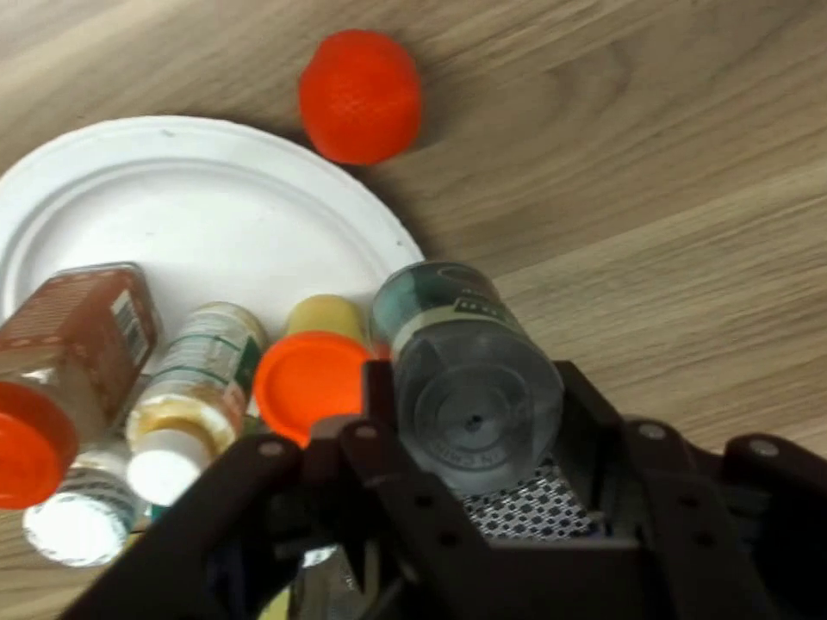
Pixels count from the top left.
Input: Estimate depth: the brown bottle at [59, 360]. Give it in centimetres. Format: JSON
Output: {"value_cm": 21.9}
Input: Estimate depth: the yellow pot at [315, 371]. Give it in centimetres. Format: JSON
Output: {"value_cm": 24.5}
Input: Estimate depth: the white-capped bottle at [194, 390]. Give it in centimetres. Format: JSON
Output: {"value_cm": 23.4}
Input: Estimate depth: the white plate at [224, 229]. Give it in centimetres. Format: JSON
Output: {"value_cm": 27.5}
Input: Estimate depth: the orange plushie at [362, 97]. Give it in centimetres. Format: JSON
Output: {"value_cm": 20.5}
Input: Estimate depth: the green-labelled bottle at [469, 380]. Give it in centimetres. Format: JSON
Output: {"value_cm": 14.6}
